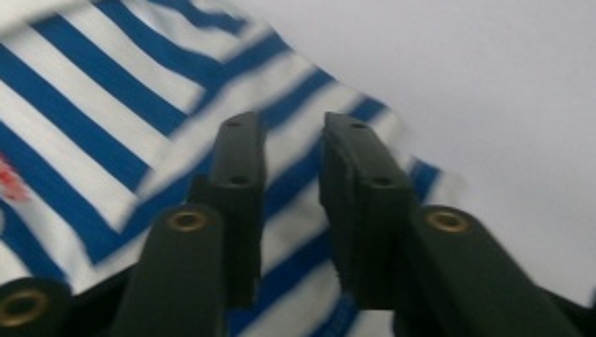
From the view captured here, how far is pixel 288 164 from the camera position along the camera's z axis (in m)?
0.112

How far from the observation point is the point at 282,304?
0.317ft

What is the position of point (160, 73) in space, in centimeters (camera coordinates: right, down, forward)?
(-3.9, -2.7, 12.4)

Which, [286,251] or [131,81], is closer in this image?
[286,251]

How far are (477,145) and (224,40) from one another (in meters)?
0.082

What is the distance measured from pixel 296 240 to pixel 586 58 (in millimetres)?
119

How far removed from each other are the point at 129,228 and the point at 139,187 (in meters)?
0.011

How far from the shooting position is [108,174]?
0.352 ft

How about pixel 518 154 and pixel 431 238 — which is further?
pixel 518 154

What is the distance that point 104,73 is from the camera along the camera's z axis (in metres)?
0.122

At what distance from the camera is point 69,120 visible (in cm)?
11.2

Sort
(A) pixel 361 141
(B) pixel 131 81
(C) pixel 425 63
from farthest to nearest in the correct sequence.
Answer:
(C) pixel 425 63, (B) pixel 131 81, (A) pixel 361 141

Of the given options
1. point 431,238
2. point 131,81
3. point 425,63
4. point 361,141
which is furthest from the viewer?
point 425,63

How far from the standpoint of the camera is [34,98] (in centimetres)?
11.3

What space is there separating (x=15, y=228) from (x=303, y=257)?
0.218 ft

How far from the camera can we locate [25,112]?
0.365 ft

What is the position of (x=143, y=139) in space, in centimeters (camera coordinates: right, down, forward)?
(-4.0, -0.7, 11.3)

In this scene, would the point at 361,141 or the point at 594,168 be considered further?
the point at 594,168

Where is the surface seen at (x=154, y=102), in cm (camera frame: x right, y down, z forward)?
(-3.9, -1.8, 11.9)

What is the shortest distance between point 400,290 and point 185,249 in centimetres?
3.6

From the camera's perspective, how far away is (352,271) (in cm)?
8.0

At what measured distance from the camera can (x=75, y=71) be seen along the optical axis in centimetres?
12.0
